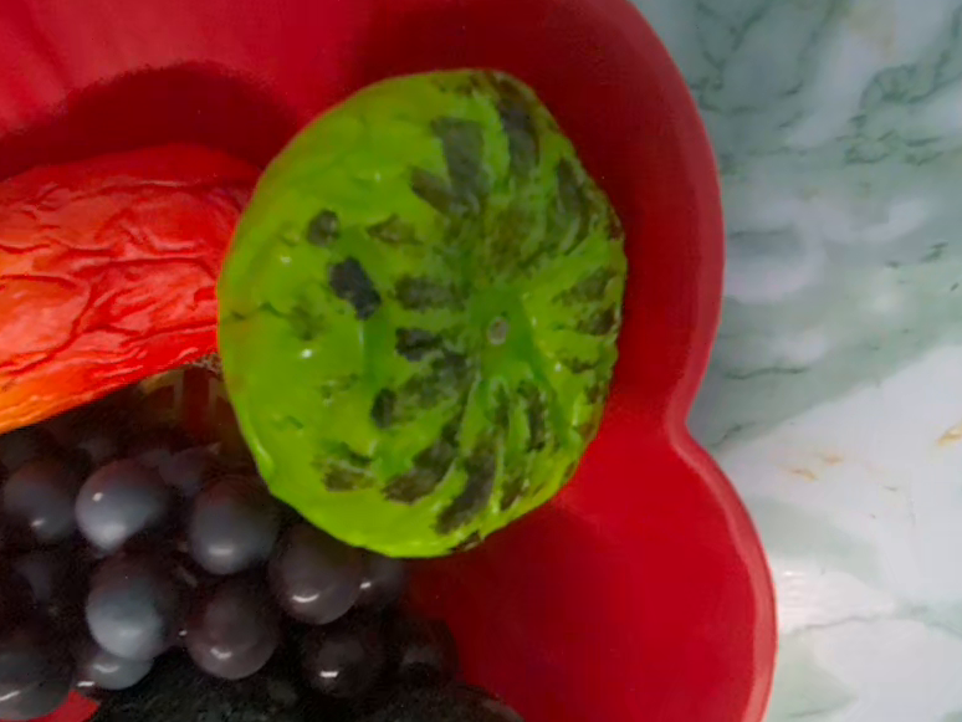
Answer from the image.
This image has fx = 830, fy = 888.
If the red-orange mango's image x-coordinate (increasing rightward) were mistakenly reported using the green round fruit at (424, 308)'s, would the value be too small or too large? Return JSON.
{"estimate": "too large"}
Turn the picture a full 360 degrees. Is the green round fruit at (424, 308) now to the right or left of the red-orange mango? Return JSON.
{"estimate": "right"}
